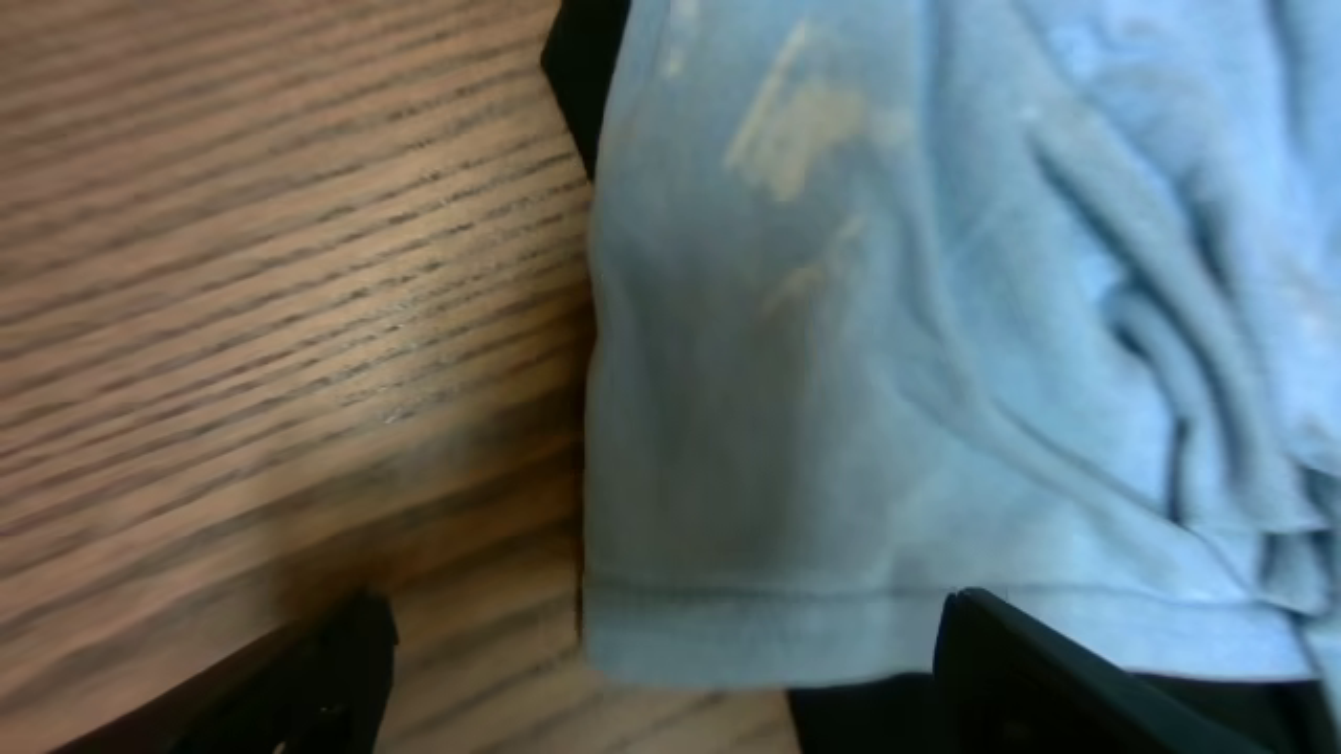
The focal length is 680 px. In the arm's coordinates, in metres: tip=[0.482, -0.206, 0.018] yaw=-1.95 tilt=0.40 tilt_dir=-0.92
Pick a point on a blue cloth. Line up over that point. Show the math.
Blue cloth: pixel (966, 220)
Spot straight below the gripper: (645, 586)
Offset right in the picture ≈ 0.050 m
Offset up in the picture ≈ 0.058 m
Picture right, in the arm's axes = (cos(yaw), sin(yaw)) = (cos(-1.95), sin(-1.95)) = (-0.370, -0.929)
Picture up, in the arm's axes = (-sin(yaw), cos(yaw)) = (0.929, -0.370)
Move = offset right × picture right + offset up × picture up = 0.050 × (-0.370, -0.929) + 0.058 × (0.929, -0.370) = (0.035, -0.068) m
New position = tip + move = (0.482, -0.206) + (0.035, -0.068) = (0.517, -0.274) m
Length of the move = √(0.035² + (-0.068)²) = 0.076 m
Lined up to begin with (within 0.02 m)? 0.076 ≥ 0.02, so no
